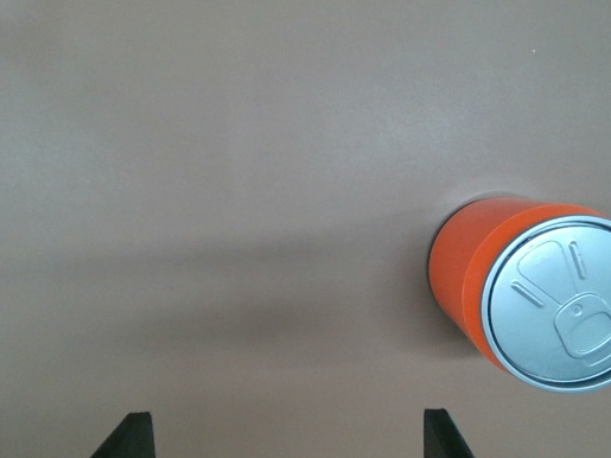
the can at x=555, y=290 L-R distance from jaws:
right 0.230m
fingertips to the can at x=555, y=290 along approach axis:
0.254m
